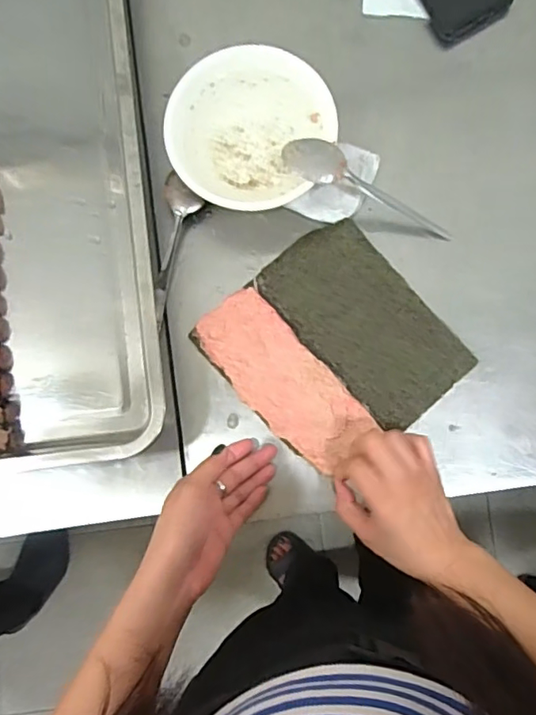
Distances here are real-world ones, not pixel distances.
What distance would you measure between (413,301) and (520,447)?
0.16 meters

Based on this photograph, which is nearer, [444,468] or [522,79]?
[444,468]

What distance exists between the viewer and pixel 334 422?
0.47 metres

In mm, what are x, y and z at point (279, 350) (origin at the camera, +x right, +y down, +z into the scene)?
(11, -3, 494)

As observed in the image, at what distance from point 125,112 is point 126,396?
24.3 centimetres

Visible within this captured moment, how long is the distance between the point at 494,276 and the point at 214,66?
1.020 feet

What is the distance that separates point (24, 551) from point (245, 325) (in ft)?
3.27

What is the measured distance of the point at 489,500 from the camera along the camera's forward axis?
1.18 m

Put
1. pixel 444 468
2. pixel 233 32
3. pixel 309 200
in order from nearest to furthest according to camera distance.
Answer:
pixel 444 468
pixel 309 200
pixel 233 32

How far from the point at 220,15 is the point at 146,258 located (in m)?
0.27

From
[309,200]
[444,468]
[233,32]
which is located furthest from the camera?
[233,32]

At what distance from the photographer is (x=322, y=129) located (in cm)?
50.4

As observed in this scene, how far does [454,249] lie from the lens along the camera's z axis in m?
0.51

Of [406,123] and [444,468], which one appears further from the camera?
[406,123]

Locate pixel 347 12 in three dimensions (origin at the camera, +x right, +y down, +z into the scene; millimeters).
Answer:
(78, -323, 565)

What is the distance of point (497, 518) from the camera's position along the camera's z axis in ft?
3.85

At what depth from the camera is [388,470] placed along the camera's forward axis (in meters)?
0.40

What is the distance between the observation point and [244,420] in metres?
0.49

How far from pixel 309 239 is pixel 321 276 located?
0.04 m

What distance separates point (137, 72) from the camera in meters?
0.57

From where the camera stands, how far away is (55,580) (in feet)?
3.87

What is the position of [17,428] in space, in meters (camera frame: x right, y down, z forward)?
(-0.234, 0.070, 0.519)

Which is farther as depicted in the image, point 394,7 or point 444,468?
point 394,7
